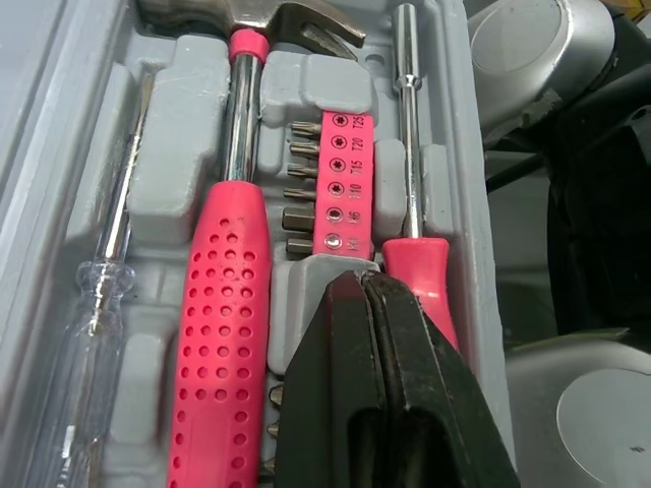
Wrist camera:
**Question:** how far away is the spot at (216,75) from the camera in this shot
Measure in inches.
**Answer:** About 4.7 in.

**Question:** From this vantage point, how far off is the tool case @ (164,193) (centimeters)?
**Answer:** The tool case @ (164,193) sits about 10.5 cm away.

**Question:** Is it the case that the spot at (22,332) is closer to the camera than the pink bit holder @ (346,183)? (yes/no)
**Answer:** yes

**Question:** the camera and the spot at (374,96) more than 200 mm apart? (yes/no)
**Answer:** no

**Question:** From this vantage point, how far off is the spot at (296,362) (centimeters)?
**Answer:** Somewhere near 7.4 cm.

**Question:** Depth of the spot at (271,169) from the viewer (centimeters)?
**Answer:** 11.7 cm.

